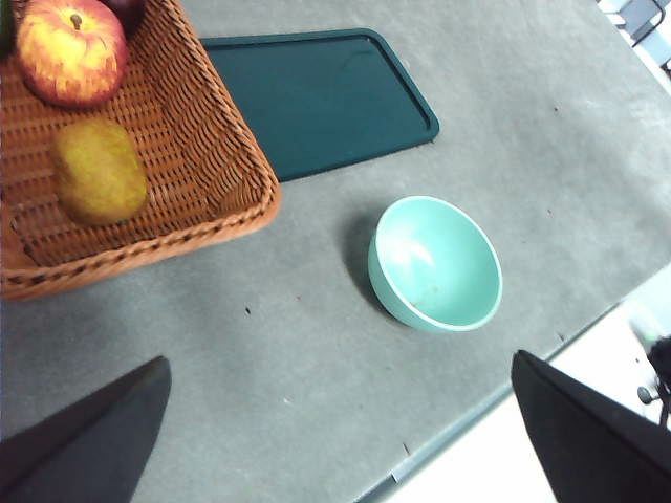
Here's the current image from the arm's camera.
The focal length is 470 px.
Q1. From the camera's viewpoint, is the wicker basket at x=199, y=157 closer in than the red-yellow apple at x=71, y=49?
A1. no

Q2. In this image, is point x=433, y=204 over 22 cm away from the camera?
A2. yes

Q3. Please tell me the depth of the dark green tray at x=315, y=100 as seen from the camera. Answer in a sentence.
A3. The dark green tray at x=315, y=100 sits 48.9 cm from the camera.

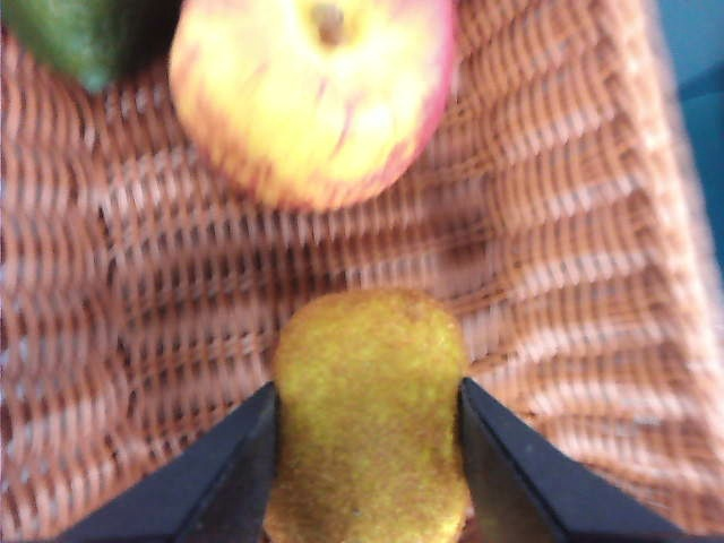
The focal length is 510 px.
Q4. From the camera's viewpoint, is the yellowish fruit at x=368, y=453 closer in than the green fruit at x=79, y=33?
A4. yes

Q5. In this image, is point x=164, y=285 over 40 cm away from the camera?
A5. no

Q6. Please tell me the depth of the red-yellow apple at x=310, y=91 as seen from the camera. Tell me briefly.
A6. The red-yellow apple at x=310, y=91 sits 11.1 cm from the camera.

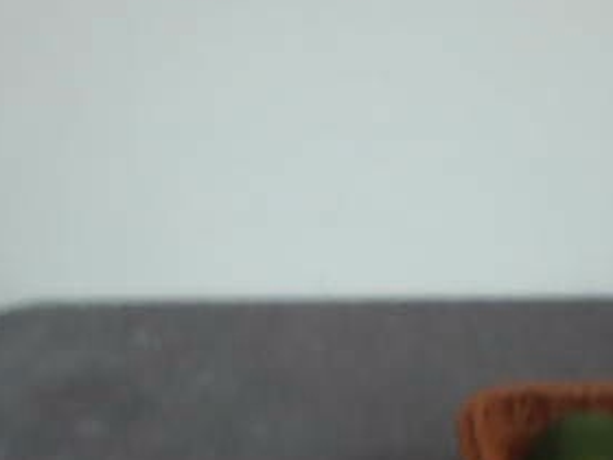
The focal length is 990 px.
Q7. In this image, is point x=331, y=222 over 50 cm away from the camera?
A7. yes

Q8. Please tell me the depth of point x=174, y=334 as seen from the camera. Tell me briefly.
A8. Point x=174, y=334 sits 71.1 cm from the camera.

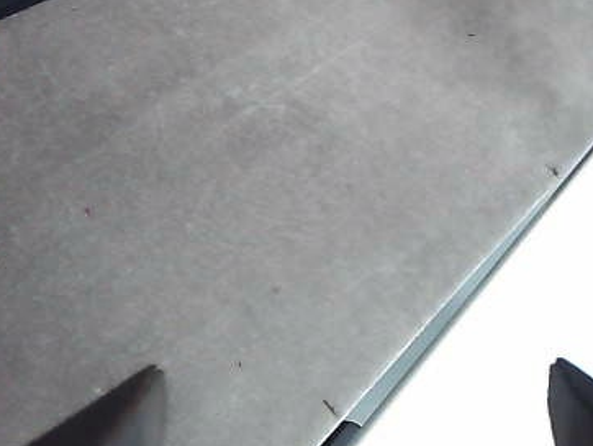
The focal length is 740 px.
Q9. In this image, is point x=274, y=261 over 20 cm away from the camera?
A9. yes

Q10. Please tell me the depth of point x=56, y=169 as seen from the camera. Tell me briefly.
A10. Point x=56, y=169 sits 34.6 cm from the camera.

